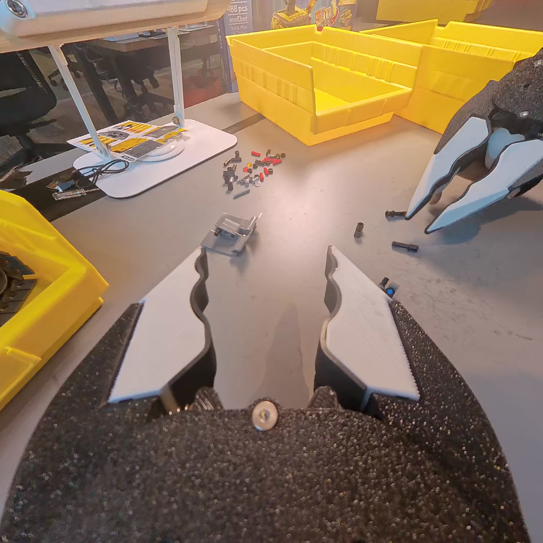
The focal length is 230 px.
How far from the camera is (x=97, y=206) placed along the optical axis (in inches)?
11.57

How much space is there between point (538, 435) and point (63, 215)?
18.98 inches

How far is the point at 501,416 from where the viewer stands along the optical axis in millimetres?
149

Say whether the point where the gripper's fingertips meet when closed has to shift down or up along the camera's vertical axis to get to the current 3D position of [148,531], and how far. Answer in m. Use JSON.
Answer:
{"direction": "down", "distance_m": 0.057}

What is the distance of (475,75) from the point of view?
31.4 cm

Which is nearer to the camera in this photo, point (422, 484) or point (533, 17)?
point (422, 484)

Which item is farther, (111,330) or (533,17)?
(533,17)

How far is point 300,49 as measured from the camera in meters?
0.504

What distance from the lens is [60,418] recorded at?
54 mm

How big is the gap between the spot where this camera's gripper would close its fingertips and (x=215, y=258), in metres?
0.103

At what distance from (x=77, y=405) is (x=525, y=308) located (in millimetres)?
299

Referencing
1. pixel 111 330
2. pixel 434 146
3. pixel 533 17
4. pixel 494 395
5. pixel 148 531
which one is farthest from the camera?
pixel 533 17

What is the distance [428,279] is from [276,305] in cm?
14.5

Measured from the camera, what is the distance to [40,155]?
1476mm

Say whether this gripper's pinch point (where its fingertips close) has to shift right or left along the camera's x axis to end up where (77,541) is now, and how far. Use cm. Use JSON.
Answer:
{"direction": "left", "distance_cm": 3.1}

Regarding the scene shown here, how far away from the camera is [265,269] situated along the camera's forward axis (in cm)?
22.7

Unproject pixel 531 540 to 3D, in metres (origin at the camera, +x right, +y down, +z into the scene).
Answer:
(0.133, 0.137, 0.116)

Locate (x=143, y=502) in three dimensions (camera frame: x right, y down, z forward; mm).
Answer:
(-23, 41, 40)

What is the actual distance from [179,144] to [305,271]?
320 millimetres

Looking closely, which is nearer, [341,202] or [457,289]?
[457,289]

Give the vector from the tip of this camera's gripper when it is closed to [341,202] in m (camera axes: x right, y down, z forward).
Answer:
(0.089, -0.074, 0.136)

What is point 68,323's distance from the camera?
0.539 ft

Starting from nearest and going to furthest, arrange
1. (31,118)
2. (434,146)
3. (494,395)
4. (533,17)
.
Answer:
(494,395) → (434,146) → (533,17) → (31,118)

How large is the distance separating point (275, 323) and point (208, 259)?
9.9cm

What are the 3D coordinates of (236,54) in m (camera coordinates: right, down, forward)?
(-0.068, -0.415, 0.435)

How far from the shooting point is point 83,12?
0.205 meters

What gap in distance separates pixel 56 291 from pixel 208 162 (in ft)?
0.911
